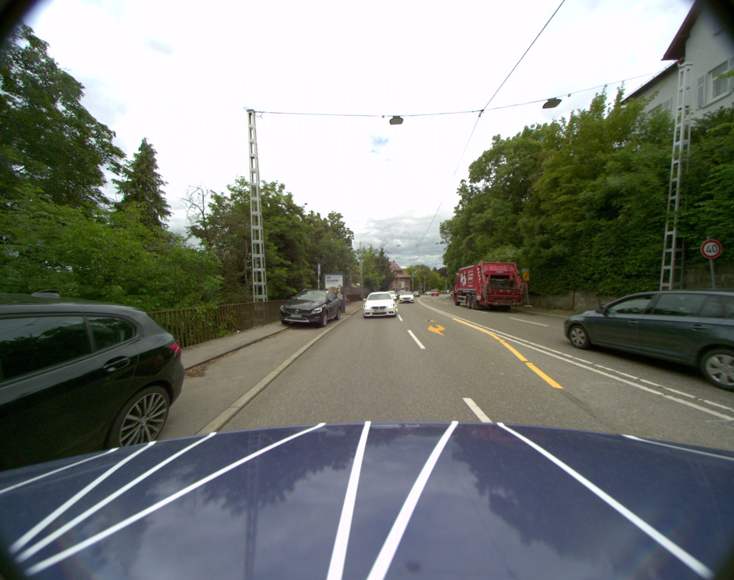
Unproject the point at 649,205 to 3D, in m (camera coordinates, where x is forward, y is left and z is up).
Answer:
(10.08, -11.01, 3.42)

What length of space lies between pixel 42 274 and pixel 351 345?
299 inches

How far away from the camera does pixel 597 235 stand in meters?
12.8

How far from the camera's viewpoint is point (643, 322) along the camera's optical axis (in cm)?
451

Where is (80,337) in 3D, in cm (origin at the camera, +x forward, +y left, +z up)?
(207, 232, -36)

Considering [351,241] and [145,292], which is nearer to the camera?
[145,292]

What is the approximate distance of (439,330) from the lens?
9.93 metres

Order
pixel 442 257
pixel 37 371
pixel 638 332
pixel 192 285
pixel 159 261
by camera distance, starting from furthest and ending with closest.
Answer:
pixel 442 257 → pixel 192 285 → pixel 159 261 → pixel 638 332 → pixel 37 371

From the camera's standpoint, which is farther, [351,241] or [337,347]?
[351,241]

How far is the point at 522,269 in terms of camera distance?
1696 centimetres

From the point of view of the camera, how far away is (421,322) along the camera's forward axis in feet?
41.4

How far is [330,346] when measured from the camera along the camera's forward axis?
7767mm

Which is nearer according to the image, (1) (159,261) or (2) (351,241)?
(1) (159,261)

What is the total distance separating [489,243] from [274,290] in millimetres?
22043

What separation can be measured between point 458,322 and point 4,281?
549 inches

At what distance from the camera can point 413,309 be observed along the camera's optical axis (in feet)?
68.5

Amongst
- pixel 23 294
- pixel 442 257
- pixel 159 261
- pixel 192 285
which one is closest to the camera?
pixel 23 294

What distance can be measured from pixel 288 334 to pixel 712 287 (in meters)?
14.6

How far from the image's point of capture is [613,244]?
11.5 metres

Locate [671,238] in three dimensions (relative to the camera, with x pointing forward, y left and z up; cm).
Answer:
(964, -1134, 205)

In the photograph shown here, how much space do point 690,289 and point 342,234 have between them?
26.6 meters

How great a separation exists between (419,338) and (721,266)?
10183 millimetres

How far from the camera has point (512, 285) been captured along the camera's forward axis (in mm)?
17350
